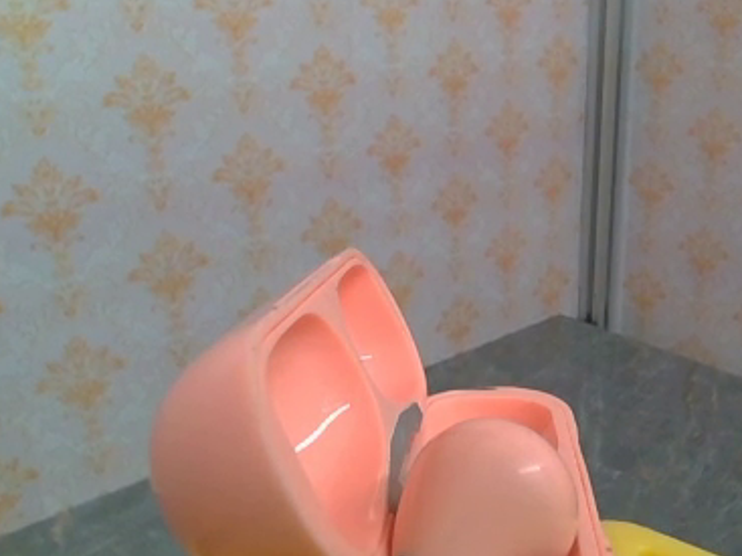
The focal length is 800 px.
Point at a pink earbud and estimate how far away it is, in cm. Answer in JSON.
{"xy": [484, 526], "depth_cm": 7.0}
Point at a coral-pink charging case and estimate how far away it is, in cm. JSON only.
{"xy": [273, 429], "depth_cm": 6.2}
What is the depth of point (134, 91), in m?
0.54
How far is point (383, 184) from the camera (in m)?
0.71
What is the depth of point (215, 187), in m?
0.60
